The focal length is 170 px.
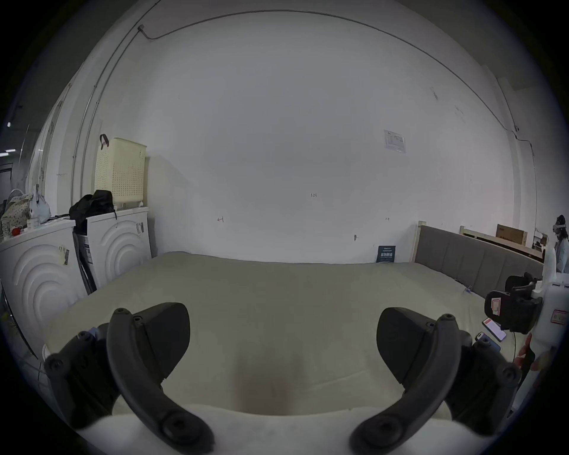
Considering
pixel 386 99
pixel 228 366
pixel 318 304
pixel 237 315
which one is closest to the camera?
pixel 228 366

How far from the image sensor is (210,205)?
1.097 m

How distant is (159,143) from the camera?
39.26 inches

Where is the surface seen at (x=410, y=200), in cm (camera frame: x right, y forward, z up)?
(103.7, 112.4, 22.8)

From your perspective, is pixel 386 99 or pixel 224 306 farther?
pixel 386 99

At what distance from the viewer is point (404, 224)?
115.5 cm

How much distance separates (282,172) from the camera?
1.075m

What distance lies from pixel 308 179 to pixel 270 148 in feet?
1.095

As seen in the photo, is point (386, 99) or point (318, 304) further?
point (386, 99)

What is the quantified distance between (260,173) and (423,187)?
1370 mm

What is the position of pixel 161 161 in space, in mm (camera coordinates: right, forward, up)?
(-980, 1025, 530)

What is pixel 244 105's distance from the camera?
977 millimetres

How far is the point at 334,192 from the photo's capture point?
43.52 inches

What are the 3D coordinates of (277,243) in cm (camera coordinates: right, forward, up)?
(-5.2, 115.0, -10.4)

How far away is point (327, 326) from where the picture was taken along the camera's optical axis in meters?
0.501

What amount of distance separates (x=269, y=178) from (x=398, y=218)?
1040mm

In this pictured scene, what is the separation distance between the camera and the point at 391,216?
3.750ft

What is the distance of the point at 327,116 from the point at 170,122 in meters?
1.225

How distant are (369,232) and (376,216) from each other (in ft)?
0.413

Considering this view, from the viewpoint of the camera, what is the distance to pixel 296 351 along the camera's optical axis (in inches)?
15.38

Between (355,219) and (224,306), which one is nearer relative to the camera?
(224,306)

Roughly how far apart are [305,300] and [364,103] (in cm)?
143.6

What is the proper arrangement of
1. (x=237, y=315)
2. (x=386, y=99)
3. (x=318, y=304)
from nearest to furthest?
(x=237, y=315) < (x=318, y=304) < (x=386, y=99)
